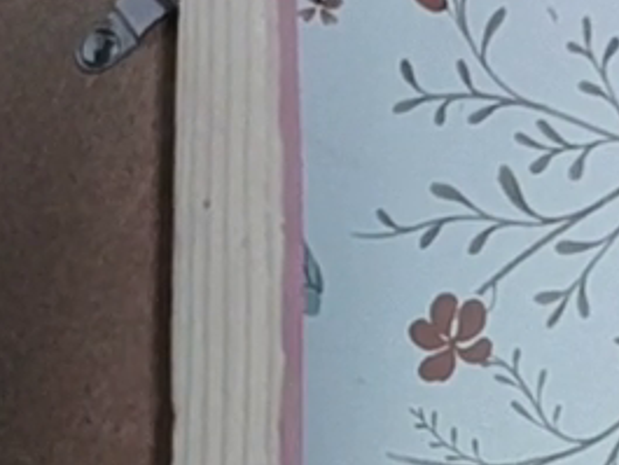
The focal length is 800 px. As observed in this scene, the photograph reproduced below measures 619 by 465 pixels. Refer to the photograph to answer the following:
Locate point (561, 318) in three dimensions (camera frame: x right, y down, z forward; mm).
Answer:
(55, 19, 168)

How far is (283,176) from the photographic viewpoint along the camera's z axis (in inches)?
4.61

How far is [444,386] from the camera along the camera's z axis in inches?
6.51

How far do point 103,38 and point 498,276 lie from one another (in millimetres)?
96

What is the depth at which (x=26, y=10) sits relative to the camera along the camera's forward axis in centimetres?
14.2

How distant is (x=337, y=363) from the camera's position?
0.543ft

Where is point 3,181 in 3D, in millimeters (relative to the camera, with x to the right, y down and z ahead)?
(-55, -9, 136)

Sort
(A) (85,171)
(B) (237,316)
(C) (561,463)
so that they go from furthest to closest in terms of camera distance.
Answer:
1. (C) (561,463)
2. (A) (85,171)
3. (B) (237,316)

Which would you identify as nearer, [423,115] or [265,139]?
[265,139]

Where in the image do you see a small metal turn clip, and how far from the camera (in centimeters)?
(122, 24), 13.9 centimeters

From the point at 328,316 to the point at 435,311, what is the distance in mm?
23

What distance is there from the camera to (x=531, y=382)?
0.17 meters

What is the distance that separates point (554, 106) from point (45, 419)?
12.8 centimetres

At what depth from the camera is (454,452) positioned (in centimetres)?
16.3

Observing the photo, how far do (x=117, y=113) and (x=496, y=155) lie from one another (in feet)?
0.28

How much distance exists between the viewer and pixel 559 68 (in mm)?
179

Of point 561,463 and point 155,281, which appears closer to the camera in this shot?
point 155,281

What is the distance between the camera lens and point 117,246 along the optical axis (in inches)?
5.17
